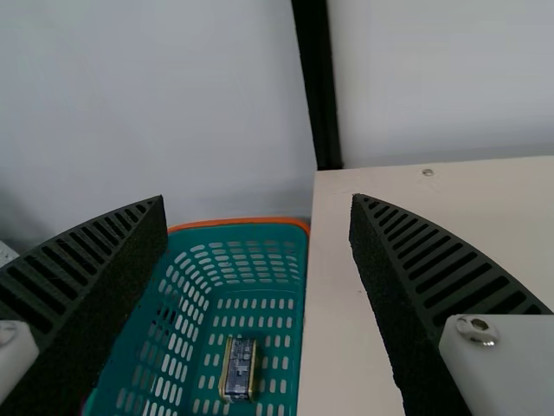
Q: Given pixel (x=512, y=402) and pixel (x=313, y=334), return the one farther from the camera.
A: pixel (x=313, y=334)
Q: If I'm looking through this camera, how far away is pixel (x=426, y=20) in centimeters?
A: 43.5 cm
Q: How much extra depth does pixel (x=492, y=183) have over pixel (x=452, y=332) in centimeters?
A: 39.8 cm
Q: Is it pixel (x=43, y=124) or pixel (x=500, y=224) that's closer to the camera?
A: pixel (x=500, y=224)
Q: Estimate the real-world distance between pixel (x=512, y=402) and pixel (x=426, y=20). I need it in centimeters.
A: 49.1 cm
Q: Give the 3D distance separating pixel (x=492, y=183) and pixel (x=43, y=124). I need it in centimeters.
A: 74.0 cm
